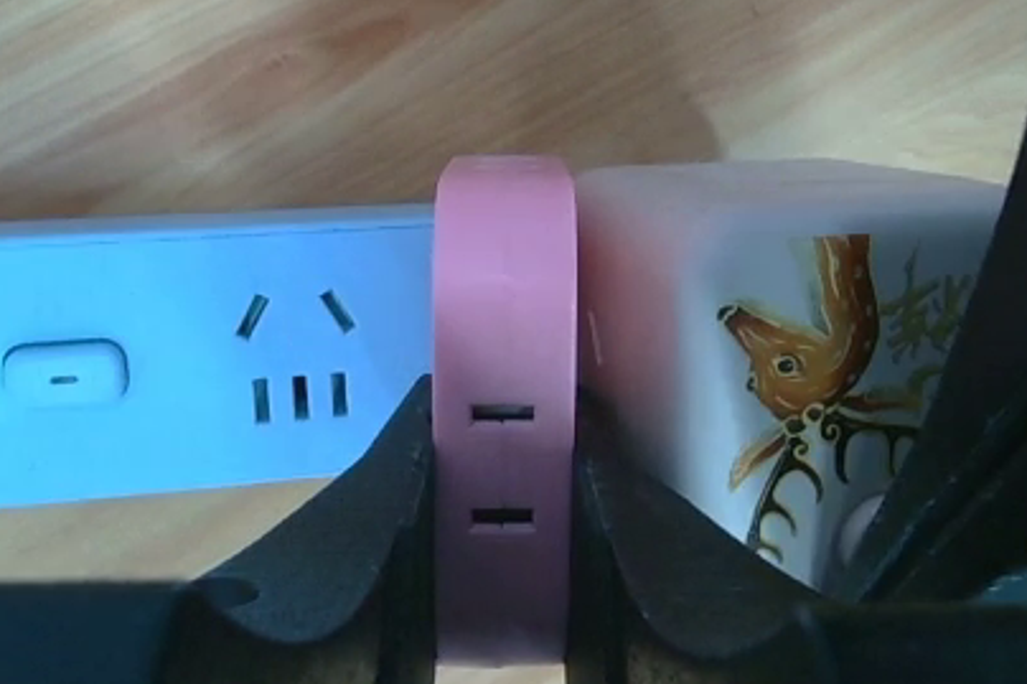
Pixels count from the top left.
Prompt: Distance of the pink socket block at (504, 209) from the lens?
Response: I'd say 11.4cm.

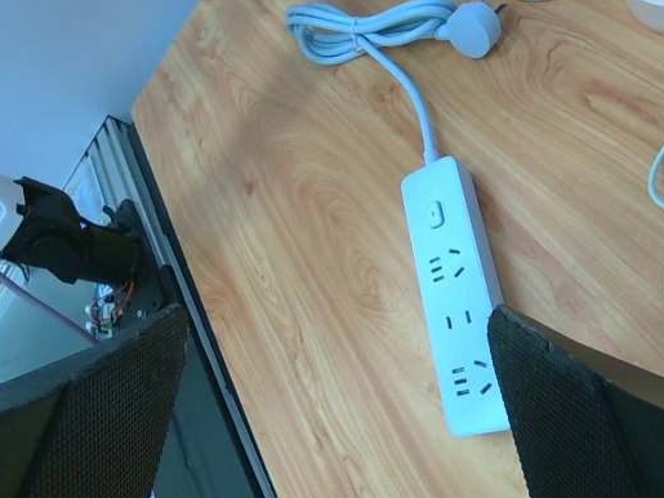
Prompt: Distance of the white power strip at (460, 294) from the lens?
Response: I'd say 29.8cm.

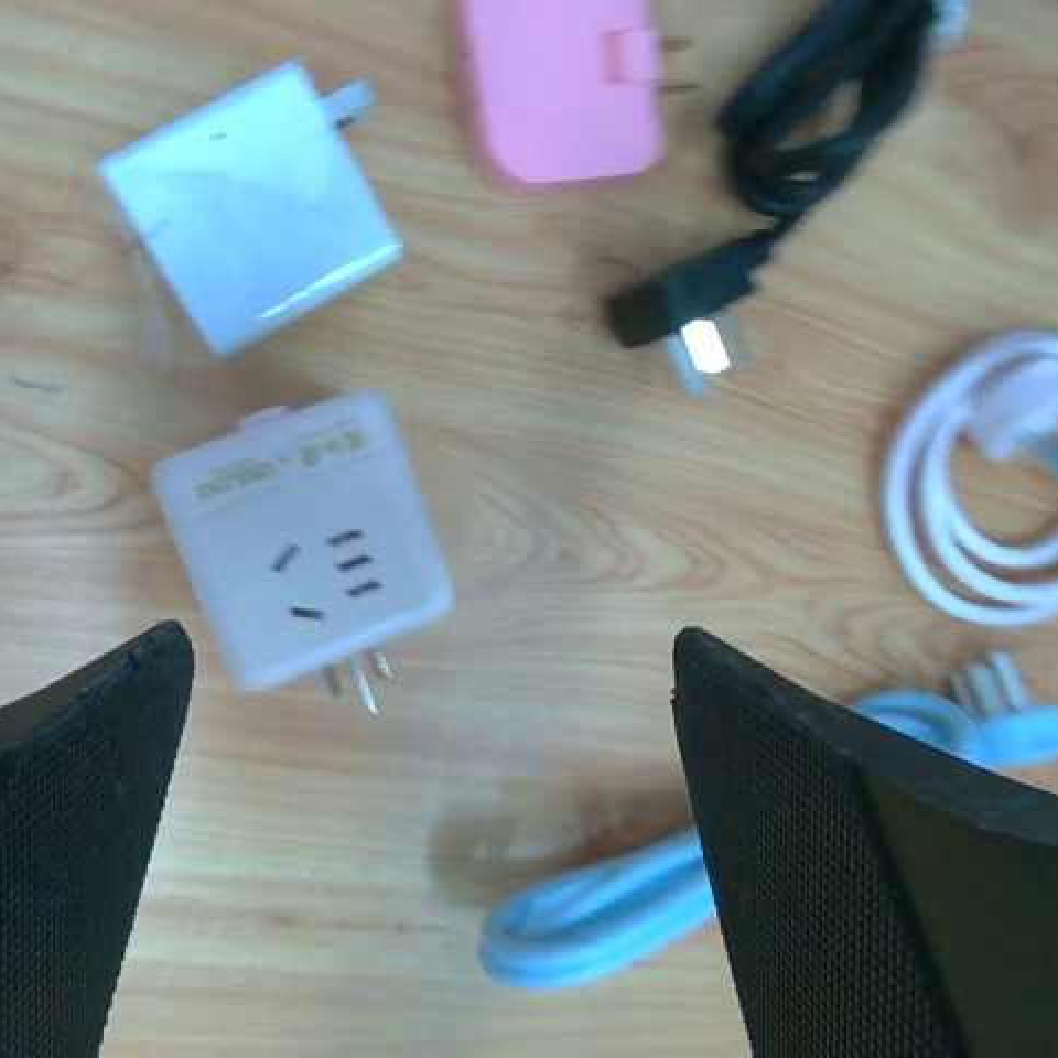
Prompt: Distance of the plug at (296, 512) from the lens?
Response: I'd say 19.3cm.

